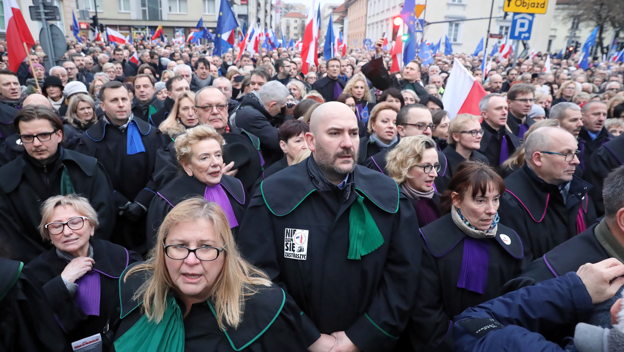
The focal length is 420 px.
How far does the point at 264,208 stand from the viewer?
245 cm

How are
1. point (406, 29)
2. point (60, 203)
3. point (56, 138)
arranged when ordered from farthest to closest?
1. point (406, 29)
2. point (56, 138)
3. point (60, 203)

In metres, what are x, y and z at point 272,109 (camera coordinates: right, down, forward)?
(-0.50, -0.85, 5.37)

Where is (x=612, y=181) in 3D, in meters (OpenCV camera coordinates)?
(1.51, 0.03, 2.13)

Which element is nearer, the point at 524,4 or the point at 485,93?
the point at 485,93

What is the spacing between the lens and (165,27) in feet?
160

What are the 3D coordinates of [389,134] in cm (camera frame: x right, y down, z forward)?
(85, -45, 460)

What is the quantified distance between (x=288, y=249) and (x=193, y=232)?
62 centimetres

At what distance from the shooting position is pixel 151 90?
692cm

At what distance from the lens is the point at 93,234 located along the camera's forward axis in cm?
318

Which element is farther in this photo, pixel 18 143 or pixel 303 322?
pixel 18 143

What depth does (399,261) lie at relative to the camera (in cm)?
253

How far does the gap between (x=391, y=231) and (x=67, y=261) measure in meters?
2.28

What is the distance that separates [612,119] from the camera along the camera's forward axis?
604cm

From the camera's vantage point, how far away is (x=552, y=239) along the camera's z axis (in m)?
3.24

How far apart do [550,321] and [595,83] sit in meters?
13.6

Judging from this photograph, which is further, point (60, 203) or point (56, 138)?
point (56, 138)

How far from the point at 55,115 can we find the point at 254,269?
2634mm

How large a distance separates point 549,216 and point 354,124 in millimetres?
1870

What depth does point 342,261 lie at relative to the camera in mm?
2451

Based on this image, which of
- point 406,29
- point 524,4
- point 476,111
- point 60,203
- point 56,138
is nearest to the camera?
point 60,203

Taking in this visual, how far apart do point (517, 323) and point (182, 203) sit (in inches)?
66.2

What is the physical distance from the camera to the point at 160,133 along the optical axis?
4.94 meters
